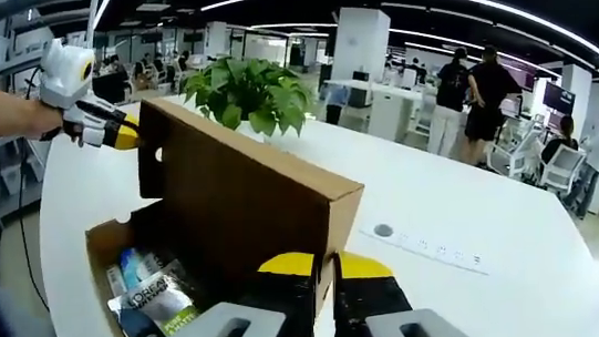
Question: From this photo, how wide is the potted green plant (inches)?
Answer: That'd be about 6.4 inches.

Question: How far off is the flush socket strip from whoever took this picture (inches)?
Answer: It's about 15.8 inches away.

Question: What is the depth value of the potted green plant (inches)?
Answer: Somewhere near 22.0 inches.

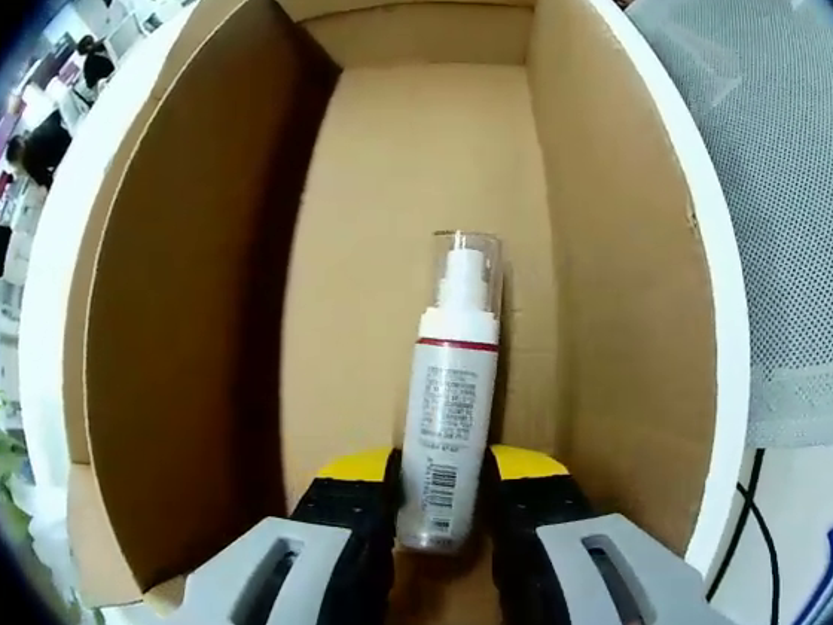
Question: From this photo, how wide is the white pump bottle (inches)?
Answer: That'd be about 1.1 inches.

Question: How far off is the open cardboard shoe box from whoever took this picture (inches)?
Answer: It's about 3.7 inches away.

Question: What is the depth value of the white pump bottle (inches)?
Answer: Somewhere near 3.9 inches.

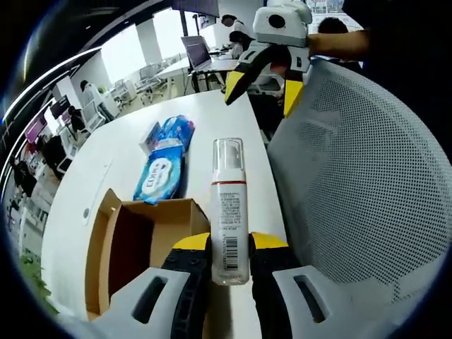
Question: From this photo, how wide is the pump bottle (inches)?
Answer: That'd be about 1.1 inches.

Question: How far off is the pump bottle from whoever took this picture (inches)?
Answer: It's about 4.0 inches away.

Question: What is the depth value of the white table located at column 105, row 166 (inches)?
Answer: Somewhere near 17.6 inches.

